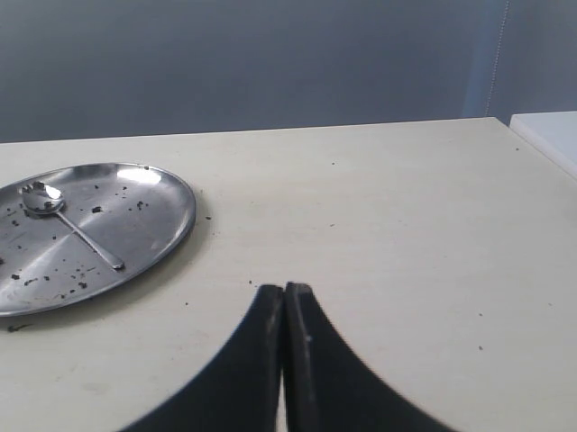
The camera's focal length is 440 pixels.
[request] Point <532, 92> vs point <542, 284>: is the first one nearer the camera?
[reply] No.
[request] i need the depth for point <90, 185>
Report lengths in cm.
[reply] 53.7
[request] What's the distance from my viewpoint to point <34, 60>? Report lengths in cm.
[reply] 84.3
